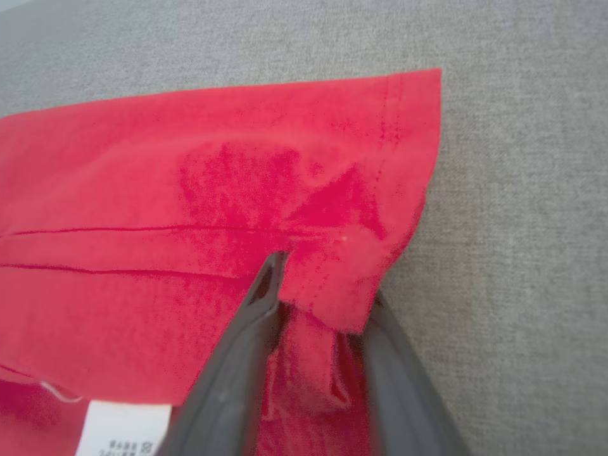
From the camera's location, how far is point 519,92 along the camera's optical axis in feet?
0.342

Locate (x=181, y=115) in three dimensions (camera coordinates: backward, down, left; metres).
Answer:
(-0.154, -0.052, 0.057)

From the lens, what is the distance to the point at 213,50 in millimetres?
162

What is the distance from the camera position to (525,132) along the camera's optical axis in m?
0.098

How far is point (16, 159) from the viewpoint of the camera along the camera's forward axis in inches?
7.16

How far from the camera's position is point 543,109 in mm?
99

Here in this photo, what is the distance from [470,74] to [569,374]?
4.03 inches

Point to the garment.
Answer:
[173, 189]

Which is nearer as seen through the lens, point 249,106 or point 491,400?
point 491,400

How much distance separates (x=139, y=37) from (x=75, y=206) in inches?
4.21

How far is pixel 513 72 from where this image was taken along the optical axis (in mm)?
108

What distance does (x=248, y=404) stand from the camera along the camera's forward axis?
0.201 feet

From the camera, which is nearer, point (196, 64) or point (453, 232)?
point (453, 232)

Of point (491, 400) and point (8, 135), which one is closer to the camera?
point (491, 400)

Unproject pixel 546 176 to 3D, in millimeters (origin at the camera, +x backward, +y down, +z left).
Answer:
(-90, -16, -73)

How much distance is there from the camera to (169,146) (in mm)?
146

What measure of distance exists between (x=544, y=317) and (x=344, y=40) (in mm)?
130

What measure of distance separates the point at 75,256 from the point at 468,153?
165mm
